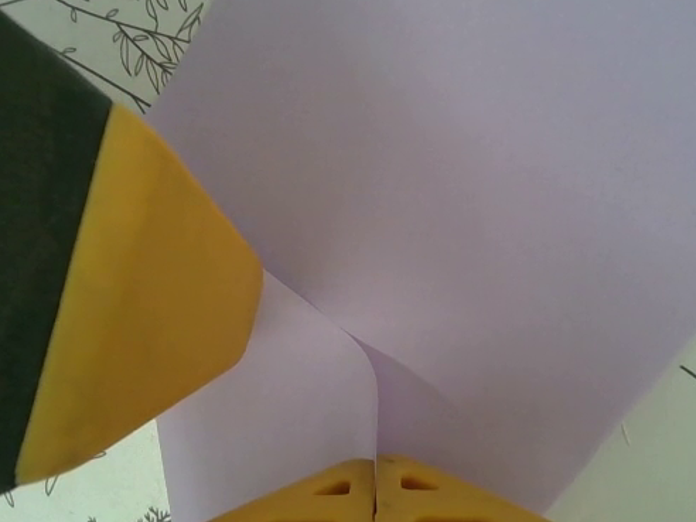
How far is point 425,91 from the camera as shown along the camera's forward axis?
0.093m

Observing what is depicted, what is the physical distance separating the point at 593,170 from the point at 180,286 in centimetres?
6.3

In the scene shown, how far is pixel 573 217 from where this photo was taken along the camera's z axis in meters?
0.086

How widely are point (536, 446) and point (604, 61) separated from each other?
0.061m

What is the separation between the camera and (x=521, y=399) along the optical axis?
88 millimetres

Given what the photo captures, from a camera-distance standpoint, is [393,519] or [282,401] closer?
[393,519]

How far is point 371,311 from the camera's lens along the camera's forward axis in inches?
3.75

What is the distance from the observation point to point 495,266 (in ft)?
0.293

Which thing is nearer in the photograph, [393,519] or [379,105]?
[393,519]

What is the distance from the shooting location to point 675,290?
0.081 metres

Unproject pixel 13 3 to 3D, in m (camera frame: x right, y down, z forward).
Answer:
(-0.069, -0.053, 0.119)

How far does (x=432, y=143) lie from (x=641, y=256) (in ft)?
0.122

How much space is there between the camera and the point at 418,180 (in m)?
0.093

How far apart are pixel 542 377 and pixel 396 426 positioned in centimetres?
2.6

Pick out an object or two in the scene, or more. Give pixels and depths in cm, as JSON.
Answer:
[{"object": "paper", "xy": [526, 186], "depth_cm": 8.8}]

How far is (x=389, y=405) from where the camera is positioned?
0.094 m

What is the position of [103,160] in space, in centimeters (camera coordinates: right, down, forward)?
(-2.3, -0.9, 5.3)
